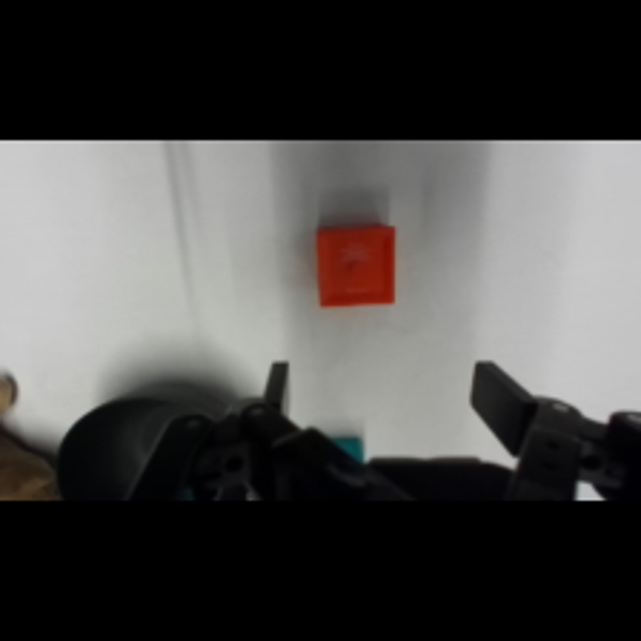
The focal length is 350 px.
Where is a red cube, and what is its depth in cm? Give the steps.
Position in the image: (356, 264)
Endpoints: (354, 227), (354, 304)
Apparent size = 304 - 227 = 77 px
Actual size ≈ 5.5 cm
Distance = focal length * actual size / apparent size = 350 * 5.5 / 77 = 25.0 cm
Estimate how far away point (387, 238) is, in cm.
24.4
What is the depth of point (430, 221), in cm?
28.3
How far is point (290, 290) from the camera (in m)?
0.299
